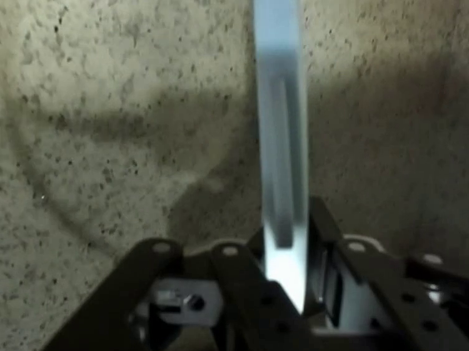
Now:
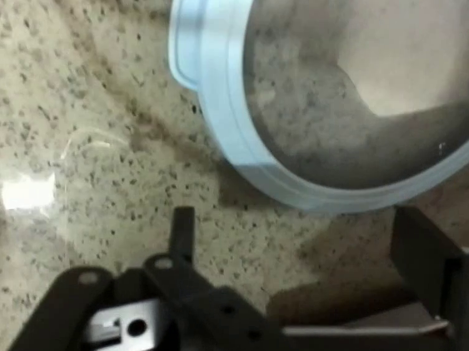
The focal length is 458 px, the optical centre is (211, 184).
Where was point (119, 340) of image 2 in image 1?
on the gripper
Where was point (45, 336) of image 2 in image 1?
on the gripper
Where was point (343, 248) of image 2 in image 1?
hidden
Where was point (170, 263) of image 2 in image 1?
on the gripper
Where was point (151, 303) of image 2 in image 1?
on the gripper
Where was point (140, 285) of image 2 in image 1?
on the gripper
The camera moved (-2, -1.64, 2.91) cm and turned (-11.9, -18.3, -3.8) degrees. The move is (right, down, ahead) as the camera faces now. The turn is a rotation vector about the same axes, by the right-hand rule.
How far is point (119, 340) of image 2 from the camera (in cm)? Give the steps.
Same point in image 1: it moves with the camera, so can't triangulate
Estimated depth ≈ 11.5 cm
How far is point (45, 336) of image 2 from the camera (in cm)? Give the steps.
Same point in image 1: it moves with the camera, so can't triangulate
Estimated depth ≈ 9.2 cm
